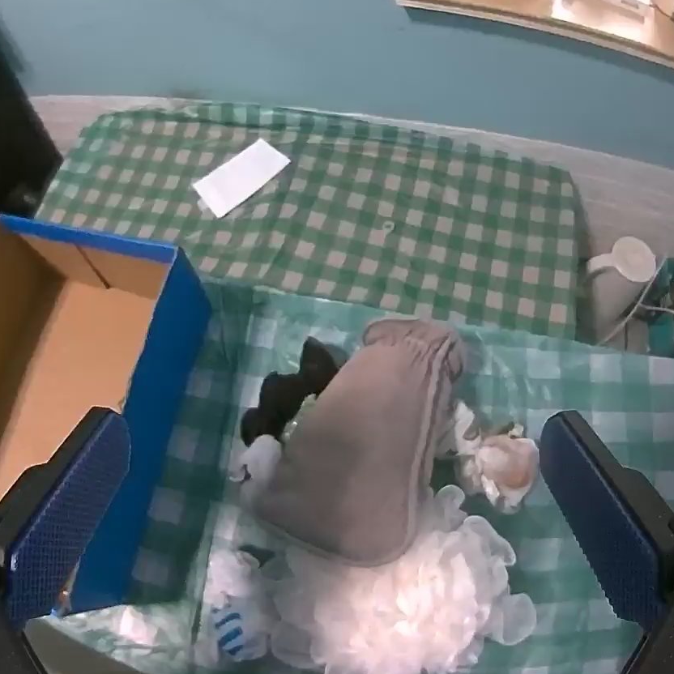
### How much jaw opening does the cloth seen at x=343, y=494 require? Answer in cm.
9.2 centimetres.

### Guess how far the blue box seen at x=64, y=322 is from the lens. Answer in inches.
19.0 inches.

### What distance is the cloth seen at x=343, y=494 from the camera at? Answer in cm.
29.4 centimetres.

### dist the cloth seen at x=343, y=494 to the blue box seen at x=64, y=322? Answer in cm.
36.2 centimetres.

